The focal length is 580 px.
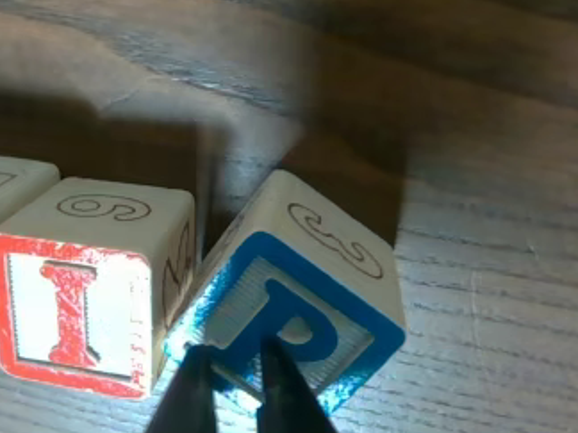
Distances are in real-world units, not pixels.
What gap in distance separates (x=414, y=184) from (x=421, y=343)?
0.115 feet

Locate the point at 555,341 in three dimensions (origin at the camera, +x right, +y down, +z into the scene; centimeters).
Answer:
(5.3, 2.5, 12.4)

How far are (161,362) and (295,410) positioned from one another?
4.2 cm

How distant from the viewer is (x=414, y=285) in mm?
122

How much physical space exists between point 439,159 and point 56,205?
73mm

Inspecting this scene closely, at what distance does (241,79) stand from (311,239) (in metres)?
0.035

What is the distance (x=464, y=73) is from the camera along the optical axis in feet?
0.347

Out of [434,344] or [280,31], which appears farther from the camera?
[434,344]

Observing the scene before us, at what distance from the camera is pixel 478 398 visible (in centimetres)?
13.1

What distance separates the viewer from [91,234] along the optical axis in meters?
0.096

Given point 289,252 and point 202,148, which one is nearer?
point 289,252

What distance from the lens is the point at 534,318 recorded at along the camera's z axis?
0.401 feet

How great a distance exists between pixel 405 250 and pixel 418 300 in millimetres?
11

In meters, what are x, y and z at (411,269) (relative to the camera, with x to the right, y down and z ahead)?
(0.024, 0.011, 0.121)

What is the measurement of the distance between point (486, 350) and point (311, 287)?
5.3 centimetres

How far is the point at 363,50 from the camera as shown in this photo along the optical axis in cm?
10.6

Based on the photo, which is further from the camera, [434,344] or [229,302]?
[434,344]

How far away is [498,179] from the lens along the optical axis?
4.43 inches

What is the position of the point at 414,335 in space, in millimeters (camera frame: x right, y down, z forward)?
(26, 25, 127)

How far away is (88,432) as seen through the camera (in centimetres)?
14.7

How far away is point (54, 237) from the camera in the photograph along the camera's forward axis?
9.3 cm
